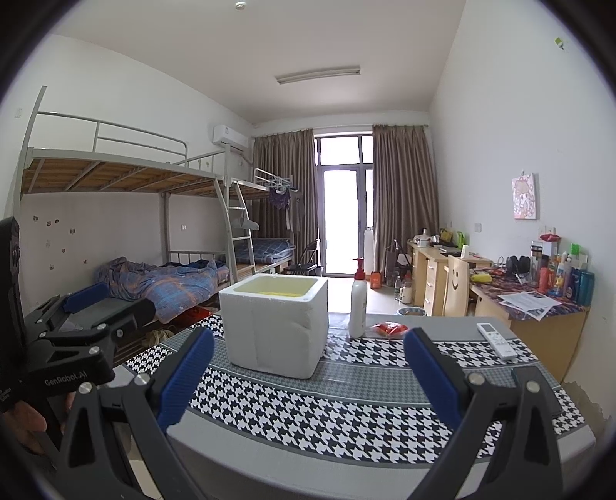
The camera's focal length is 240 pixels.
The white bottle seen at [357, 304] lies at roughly 56 centimetres from the camera.
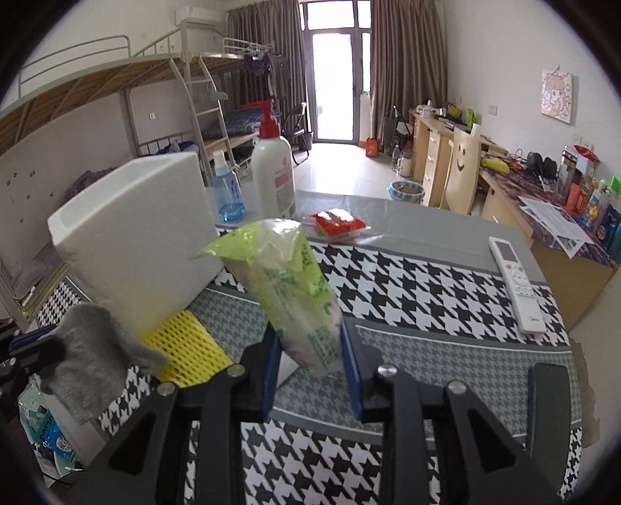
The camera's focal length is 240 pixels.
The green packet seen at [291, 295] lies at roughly 10 centimetres from the camera.
